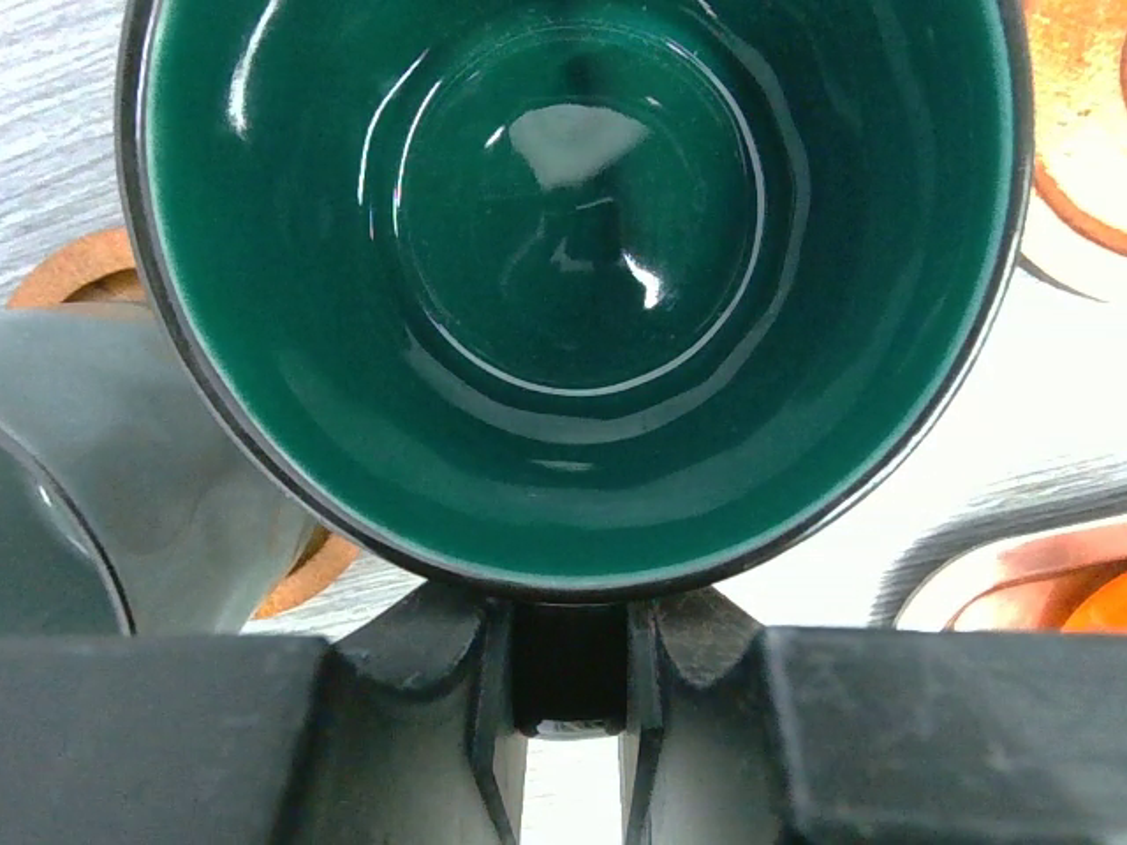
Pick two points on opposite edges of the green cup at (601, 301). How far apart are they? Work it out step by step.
Actual size ≈ 9.6 cm
Edge pixels: (154, 301), (997, 301)
Apparent size = 997 − 154 = 843 px
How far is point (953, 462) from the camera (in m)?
0.197
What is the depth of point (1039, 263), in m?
0.176
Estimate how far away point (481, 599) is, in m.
0.094
